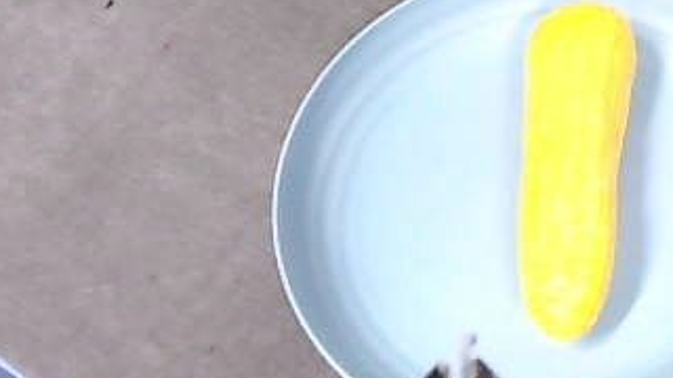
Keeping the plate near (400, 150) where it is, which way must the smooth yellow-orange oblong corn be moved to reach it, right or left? left
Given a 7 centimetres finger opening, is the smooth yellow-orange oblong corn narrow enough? yes
